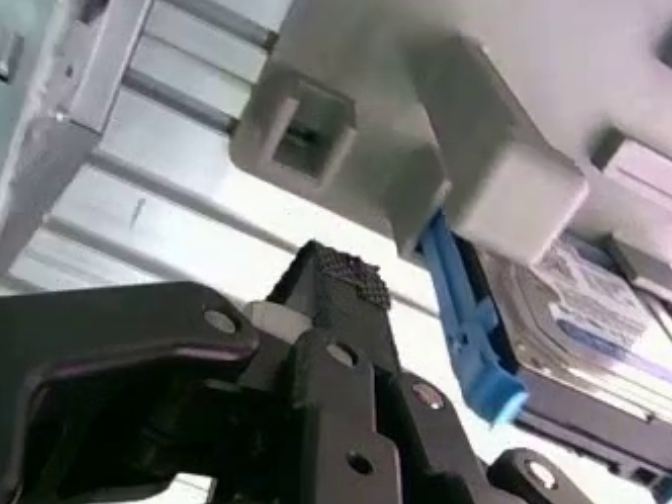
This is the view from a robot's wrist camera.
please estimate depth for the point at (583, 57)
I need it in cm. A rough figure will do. 34
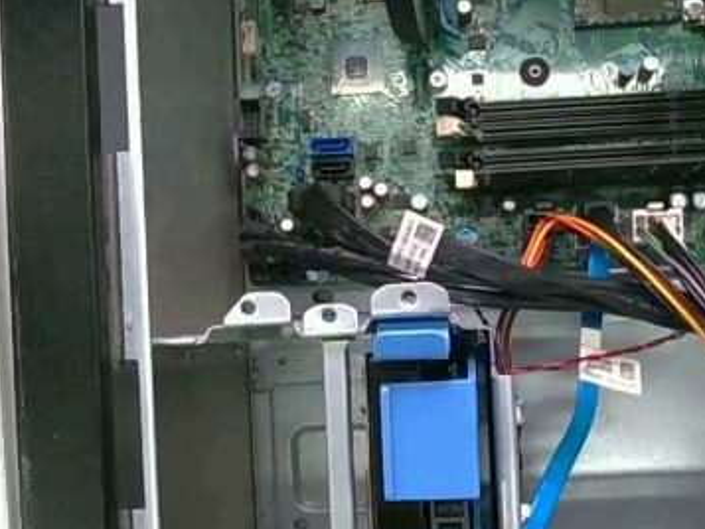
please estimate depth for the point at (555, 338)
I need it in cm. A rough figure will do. 32
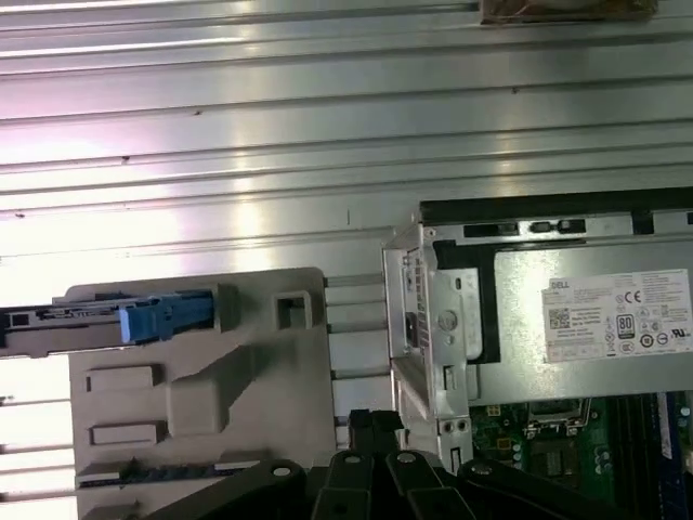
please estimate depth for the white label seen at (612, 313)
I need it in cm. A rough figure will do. 22
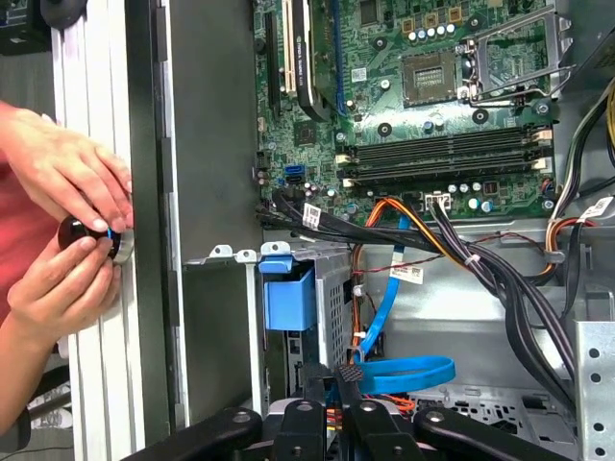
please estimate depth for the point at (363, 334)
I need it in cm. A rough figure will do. 28
